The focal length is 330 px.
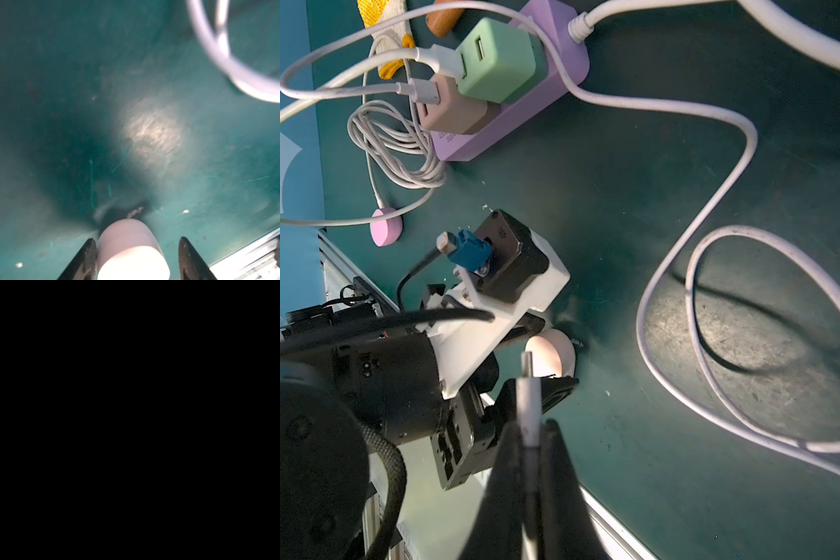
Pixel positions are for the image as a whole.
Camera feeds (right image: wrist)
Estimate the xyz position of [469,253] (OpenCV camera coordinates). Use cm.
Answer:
(-4.6, -1.3, 16.4)

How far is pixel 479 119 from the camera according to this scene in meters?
0.235

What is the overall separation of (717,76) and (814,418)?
175mm

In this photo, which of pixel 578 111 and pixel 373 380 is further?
pixel 578 111

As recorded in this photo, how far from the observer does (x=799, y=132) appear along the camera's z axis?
0.167 metres

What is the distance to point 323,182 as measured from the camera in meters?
0.614

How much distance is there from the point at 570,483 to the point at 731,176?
169mm

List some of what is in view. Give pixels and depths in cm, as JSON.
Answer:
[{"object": "plug", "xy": [526, 388], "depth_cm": 9.4}]

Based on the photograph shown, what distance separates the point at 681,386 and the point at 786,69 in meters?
0.175

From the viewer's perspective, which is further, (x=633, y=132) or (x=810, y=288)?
(x=633, y=132)

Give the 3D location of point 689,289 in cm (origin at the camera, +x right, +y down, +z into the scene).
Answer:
(7.8, 0.5, 21.6)

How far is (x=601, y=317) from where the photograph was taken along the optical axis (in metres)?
0.262

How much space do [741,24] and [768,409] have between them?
0.631ft

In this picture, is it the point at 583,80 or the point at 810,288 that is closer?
the point at 810,288

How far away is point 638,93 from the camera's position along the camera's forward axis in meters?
0.207

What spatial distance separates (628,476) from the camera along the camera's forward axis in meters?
0.281

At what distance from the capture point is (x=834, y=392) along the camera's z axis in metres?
0.185

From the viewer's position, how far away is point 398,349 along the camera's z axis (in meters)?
0.177
